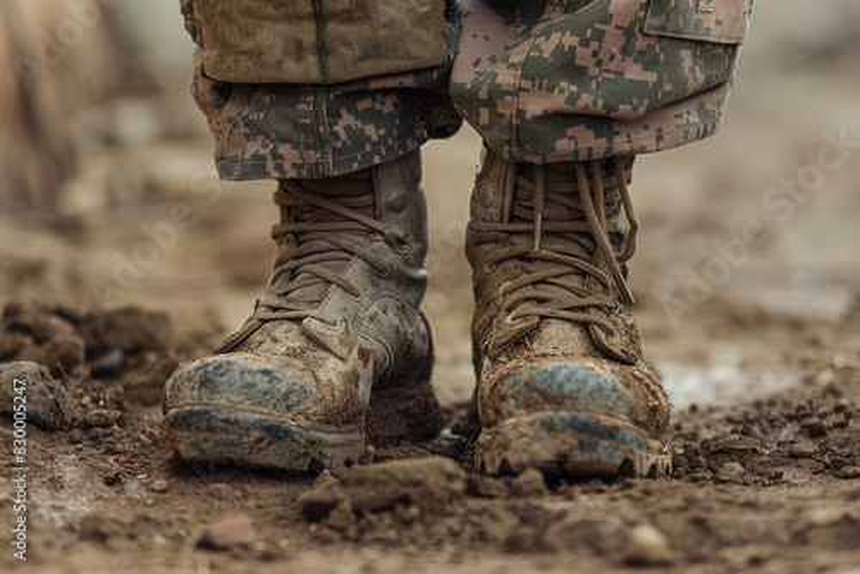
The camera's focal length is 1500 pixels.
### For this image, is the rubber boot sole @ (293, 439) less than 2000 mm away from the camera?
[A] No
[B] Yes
B

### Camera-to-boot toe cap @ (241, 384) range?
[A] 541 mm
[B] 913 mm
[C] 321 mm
B

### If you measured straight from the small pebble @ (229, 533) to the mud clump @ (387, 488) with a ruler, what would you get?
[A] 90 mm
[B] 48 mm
A

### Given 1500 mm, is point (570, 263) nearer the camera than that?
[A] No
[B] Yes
B

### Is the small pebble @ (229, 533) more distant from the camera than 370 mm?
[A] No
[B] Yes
B

